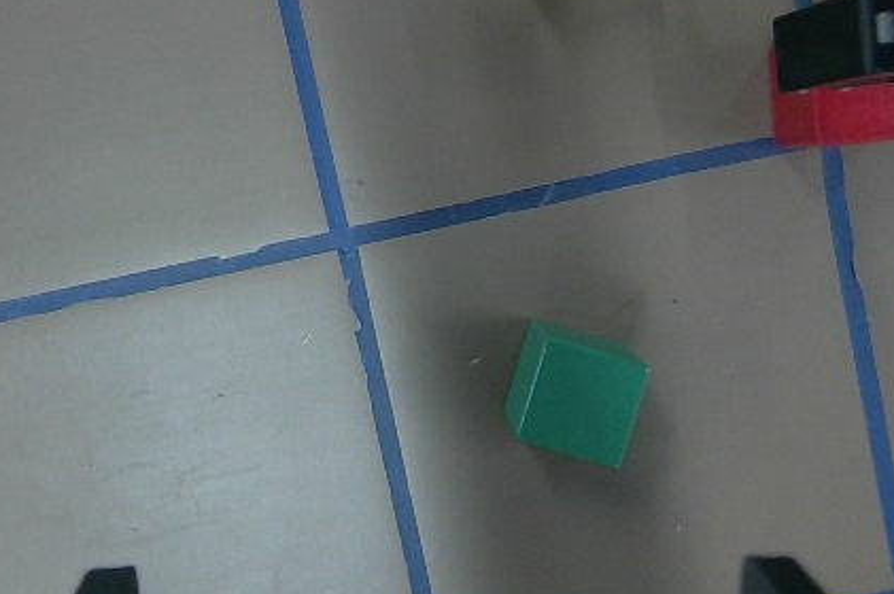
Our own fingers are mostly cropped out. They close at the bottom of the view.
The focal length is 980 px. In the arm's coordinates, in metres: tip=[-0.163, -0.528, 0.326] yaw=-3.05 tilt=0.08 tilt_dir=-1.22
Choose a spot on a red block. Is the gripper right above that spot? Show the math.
Red block: at (882, 111)
Going straight down, the gripper lands at: (401, 321)
Gap right in the image ≈ 0.212 m
Gap up in the image ≈ 0.095 m
Image right, in the arm's axes = (cos(yaw), sin(yaw)) = (cos(-3.05), sin(-3.05)) = (-0.996, -0.091)
Image up, in the arm's axes = (-sin(yaw), cos(yaw)) = (0.091, -0.996)
Move = gap right × image right + gap up × image up = 0.212 × (-0.996, -0.091) + 0.095 × (0.091, -0.996) = (-0.203, -0.114) m
Goal = tip + move = (-0.163, -0.528) + (-0.203, -0.114) = (-0.366, -0.642) m
Distance to move = √((-0.203)² + (-0.114)²) = 0.233 m
Lined up (within 0.02 m)? 0.233 ≥ 0.02, so no
